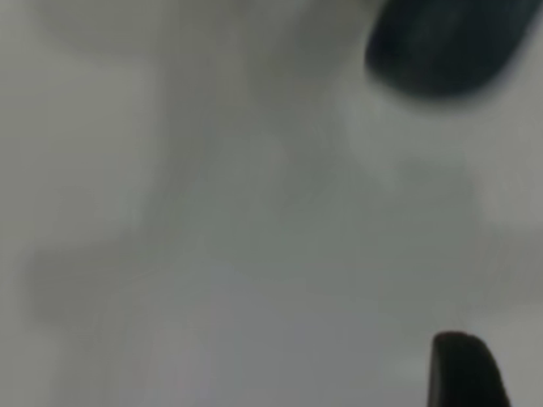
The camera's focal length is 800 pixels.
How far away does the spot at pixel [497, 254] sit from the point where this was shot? 24.5 cm
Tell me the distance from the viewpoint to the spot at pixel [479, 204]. 24.1 cm
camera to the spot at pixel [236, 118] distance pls 23.2 cm
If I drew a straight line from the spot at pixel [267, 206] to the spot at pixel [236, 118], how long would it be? 2.8 cm
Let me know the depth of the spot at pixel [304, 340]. 25.0 cm
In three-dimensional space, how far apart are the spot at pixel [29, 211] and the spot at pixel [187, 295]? 5.2 cm
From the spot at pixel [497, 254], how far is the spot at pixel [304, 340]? 6.6 cm
